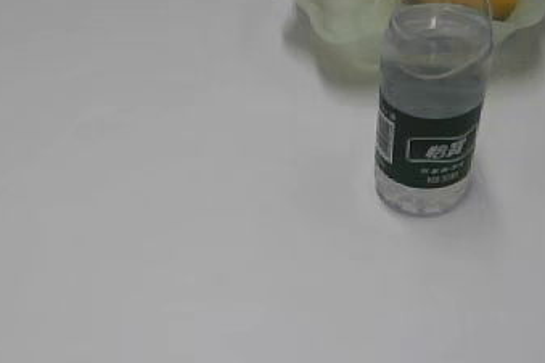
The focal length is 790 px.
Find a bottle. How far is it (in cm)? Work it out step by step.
Location: (438, 40)
Edges: (383, 52), (489, 68)
Size in pixels = √((489 - 383)² + (68 - 52)²) = 107 px
Physical size ≈ 5.6 cm
Depth = focal length · physical size / size in pixels = 790 · 5.6 / 107 = 41.3 cm
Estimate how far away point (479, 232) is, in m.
0.471
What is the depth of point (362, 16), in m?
0.621
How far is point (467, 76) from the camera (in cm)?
40.8
